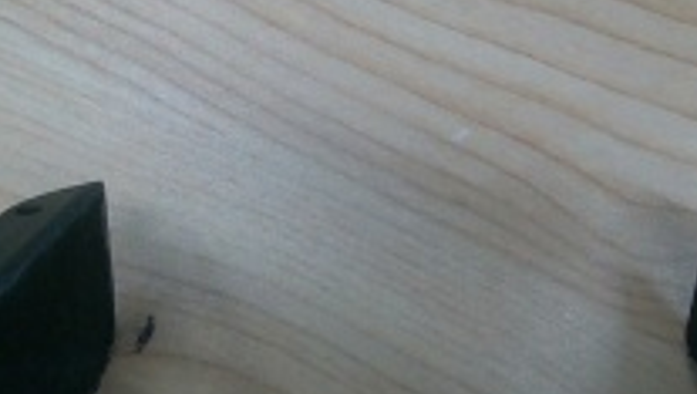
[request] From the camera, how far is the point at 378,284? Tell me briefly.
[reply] In camera coordinates, the point at 378,284 has a depth of 4.2 in.
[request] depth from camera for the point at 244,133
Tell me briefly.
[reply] The range from the camera to the point at 244,133 is 4.6 in.
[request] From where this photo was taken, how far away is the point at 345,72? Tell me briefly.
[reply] The point at 345,72 sits 4.8 in from the camera.
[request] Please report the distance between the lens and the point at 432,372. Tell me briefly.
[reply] Seen from the camera, the point at 432,372 lies at a depth of 4.0 in.
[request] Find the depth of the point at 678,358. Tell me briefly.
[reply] Along the camera's viewing axis, the point at 678,358 is 4.1 in out.
